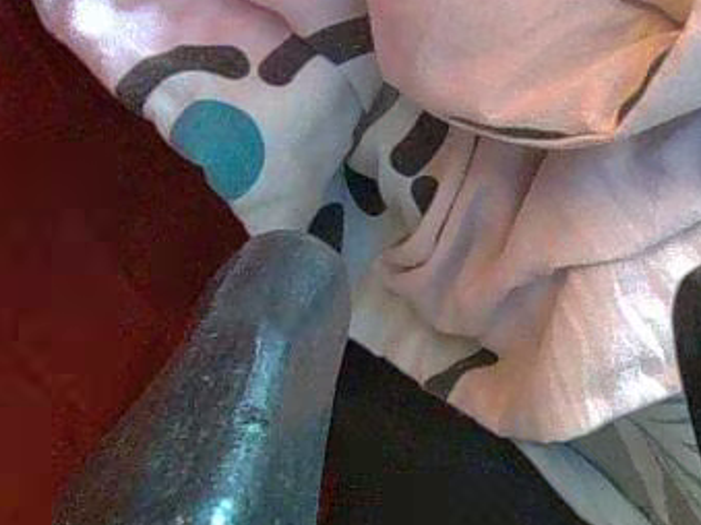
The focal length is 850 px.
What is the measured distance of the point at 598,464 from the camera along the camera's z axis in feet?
1.063

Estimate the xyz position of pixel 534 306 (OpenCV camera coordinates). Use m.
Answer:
(0.050, 0.012, 0.222)

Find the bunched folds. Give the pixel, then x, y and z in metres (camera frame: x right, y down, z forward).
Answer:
(573, 17), at (0.050, -0.055, 0.182)

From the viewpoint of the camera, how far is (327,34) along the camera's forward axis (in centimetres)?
22.1

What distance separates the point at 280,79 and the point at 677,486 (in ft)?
0.672

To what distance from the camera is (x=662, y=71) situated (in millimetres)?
164

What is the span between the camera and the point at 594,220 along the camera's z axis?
0.201 m

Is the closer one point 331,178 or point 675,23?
point 675,23

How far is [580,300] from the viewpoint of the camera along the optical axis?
209 mm

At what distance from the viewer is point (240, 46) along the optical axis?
0.222 meters

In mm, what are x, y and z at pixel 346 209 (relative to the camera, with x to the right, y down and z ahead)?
(-1, -18, 289)

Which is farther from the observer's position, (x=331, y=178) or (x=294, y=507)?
(x=331, y=178)

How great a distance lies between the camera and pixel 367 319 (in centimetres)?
29.2

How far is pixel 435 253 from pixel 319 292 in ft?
0.485

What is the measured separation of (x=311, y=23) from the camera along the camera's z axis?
0.723ft

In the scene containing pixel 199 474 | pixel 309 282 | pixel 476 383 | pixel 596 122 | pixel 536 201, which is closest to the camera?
pixel 199 474

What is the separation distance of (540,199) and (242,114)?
0.260ft
